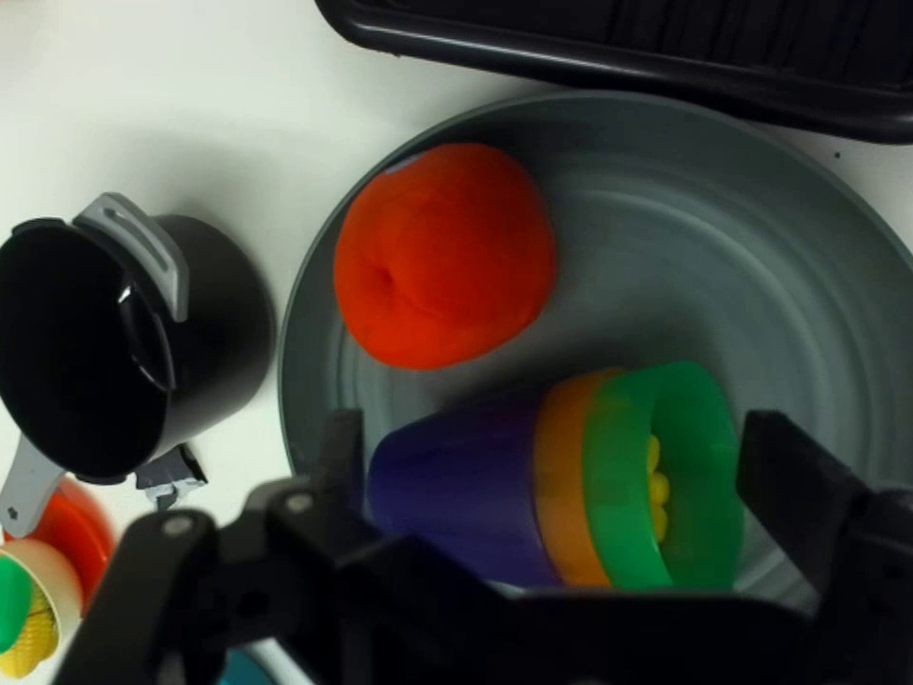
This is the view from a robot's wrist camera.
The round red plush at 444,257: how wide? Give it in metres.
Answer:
Looks like 0.078 m.
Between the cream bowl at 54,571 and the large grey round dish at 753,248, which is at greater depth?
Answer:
It would be the cream bowl.
